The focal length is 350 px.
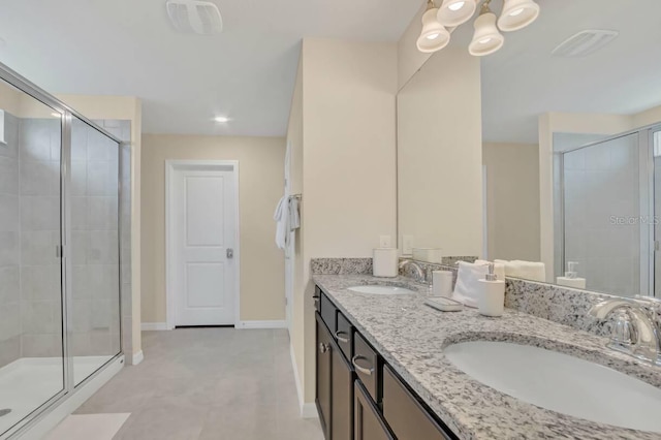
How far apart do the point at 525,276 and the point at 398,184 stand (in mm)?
1180

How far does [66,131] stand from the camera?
2.57 metres

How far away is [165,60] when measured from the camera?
2477mm

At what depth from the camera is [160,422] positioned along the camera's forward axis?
2.16 metres

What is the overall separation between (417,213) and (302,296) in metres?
0.93

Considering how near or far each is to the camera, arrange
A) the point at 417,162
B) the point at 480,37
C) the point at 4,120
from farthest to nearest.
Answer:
the point at 4,120 > the point at 417,162 > the point at 480,37

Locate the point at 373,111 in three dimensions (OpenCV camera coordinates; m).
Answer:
(0.28, -0.72, 2.30)

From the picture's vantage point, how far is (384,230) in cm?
229

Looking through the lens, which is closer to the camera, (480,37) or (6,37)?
(480,37)

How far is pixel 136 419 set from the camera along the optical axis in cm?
219

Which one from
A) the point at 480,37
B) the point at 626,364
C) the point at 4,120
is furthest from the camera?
the point at 4,120

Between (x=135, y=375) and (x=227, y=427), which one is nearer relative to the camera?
(x=227, y=427)

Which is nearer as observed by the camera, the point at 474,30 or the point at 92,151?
the point at 474,30

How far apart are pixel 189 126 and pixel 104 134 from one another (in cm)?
108

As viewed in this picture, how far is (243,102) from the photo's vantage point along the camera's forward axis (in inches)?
129

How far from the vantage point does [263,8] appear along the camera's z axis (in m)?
1.92

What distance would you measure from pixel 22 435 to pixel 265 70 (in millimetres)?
2707

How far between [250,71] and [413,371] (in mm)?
2550

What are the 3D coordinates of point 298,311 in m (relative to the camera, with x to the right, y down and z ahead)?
(-0.23, 0.67, 2.54)

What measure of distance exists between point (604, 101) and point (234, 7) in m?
1.80

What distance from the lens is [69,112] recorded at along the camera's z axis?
2561 mm

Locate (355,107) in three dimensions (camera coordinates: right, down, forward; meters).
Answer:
(0.17, -0.73, 2.28)

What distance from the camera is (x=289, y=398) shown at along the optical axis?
247 cm
